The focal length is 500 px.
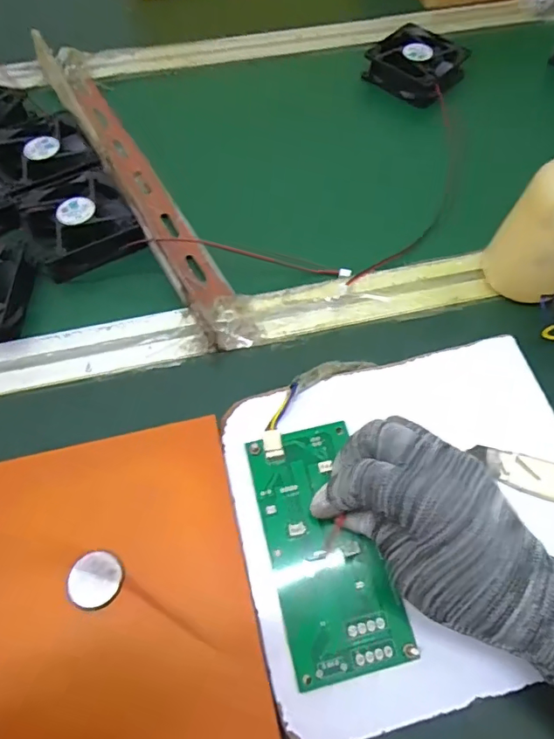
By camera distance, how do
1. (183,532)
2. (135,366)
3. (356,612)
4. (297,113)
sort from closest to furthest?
(356,612) → (183,532) → (135,366) → (297,113)

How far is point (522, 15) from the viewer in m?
0.575

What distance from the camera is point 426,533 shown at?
8.84 inches

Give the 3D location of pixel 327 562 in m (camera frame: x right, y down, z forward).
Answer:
(0.028, 0.108, 0.279)

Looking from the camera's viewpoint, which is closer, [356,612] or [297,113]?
[356,612]

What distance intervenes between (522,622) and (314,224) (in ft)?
1.326

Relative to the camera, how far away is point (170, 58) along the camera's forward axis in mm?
524

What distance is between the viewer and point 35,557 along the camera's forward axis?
28.9cm

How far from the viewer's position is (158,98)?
483 mm

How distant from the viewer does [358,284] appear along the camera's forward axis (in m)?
0.392

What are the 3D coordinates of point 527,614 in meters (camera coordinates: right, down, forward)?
(0.110, 0.108, 0.219)

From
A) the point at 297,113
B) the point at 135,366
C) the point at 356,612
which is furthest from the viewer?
the point at 297,113

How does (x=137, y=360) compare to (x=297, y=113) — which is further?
(x=297, y=113)

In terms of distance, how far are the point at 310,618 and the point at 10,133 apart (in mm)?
462

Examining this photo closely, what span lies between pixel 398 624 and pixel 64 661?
181 millimetres

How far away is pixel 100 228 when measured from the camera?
40.1 centimetres

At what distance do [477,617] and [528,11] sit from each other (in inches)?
26.13

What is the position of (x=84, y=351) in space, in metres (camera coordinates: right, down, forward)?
(-0.140, -0.013, 0.362)

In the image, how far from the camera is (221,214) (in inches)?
18.78

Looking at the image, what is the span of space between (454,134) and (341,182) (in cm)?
11.7

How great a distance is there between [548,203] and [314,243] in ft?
0.794

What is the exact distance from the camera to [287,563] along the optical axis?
0.919 feet

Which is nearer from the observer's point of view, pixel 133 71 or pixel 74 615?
pixel 74 615
